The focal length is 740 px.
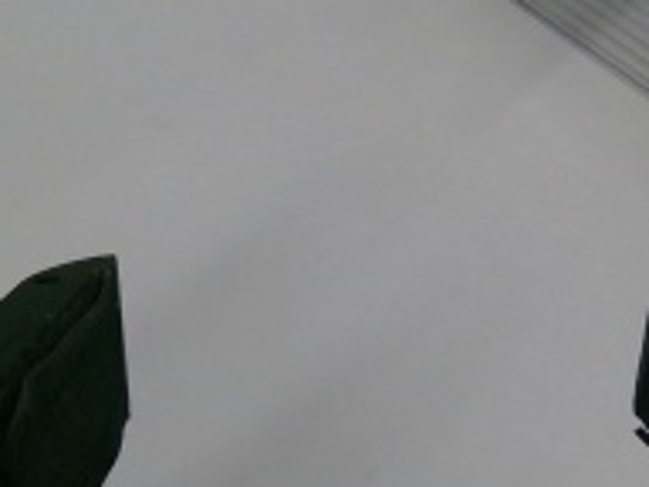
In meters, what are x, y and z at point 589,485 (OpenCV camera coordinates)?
(0.090, 0.082, 0.241)

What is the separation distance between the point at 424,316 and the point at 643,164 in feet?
0.434

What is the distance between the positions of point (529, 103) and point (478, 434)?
160 mm

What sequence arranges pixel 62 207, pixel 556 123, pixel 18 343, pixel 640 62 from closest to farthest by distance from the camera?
1. pixel 18 343
2. pixel 62 207
3. pixel 556 123
4. pixel 640 62

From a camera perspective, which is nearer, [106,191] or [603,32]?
[106,191]

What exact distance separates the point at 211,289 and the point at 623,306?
0.158 metres

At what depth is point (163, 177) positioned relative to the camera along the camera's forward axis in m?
0.289

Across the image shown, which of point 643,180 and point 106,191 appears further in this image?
point 643,180

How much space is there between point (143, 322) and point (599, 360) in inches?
6.55

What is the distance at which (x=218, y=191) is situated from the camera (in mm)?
288

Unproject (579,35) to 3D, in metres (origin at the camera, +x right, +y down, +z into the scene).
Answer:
(0.123, -0.100, 0.360)

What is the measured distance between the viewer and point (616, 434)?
253 mm

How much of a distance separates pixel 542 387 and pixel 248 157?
0.473 ft

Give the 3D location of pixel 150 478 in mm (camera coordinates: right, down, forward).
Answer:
(-55, 74, 226)

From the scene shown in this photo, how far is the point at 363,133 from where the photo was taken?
1.025 feet

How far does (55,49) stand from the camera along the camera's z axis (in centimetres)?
31.7

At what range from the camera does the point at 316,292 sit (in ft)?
0.883

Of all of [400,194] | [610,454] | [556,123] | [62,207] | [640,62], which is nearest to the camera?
[610,454]

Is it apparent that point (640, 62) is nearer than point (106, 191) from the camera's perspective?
No

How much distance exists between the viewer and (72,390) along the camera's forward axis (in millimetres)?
82

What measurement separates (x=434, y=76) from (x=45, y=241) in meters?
0.181

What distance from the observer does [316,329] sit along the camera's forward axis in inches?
10.29

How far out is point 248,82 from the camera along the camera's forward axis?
0.320 metres
